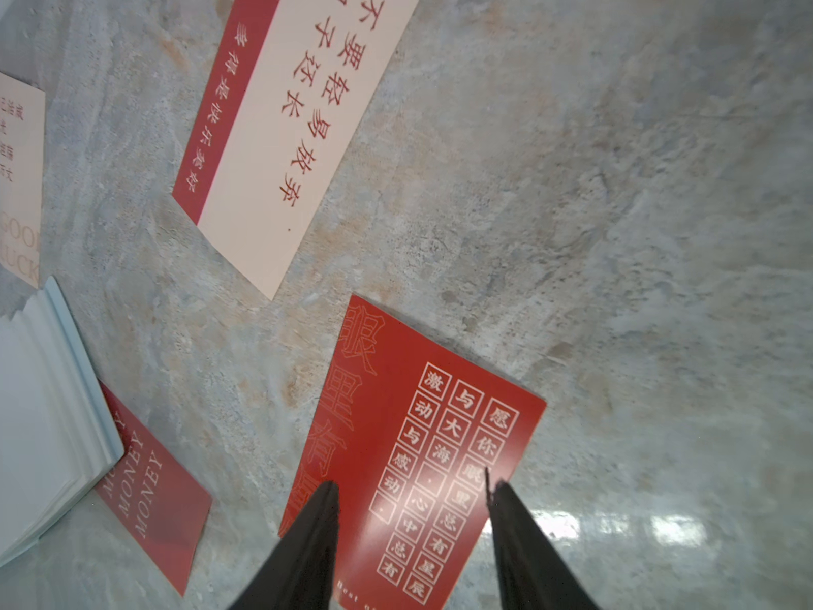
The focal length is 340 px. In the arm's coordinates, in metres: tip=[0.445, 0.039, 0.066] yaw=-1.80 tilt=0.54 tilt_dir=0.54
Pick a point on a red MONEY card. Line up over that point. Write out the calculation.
Red MONEY card: at (419, 420)
Where the gripper would land: (472, 422)
Error right in the picture ≈ -0.024 m
Error up in the picture ≈ -0.004 m
Picture right, in the arm's axes = (cos(yaw), sin(yaw)) = (cos(-1.80), sin(-1.80)) = (-0.227, -0.974)
Picture up, in the arm's axes = (-sin(yaw), cos(yaw)) = (0.974, -0.227)
Move = error right · picture right + error up · picture up = -0.024 · (-0.227, -0.974) + (-0.004) · (0.974, -0.227) = (0.002, 0.024) m
Goal = tip + move = (0.445, 0.039) + (0.002, 0.024) = (0.447, 0.063) m
Length of the move = √(0.002² + 0.024²) = 0.024 m
Lined up to begin with (within 0.02 m)? 0.024 ≥ 0.02, so no
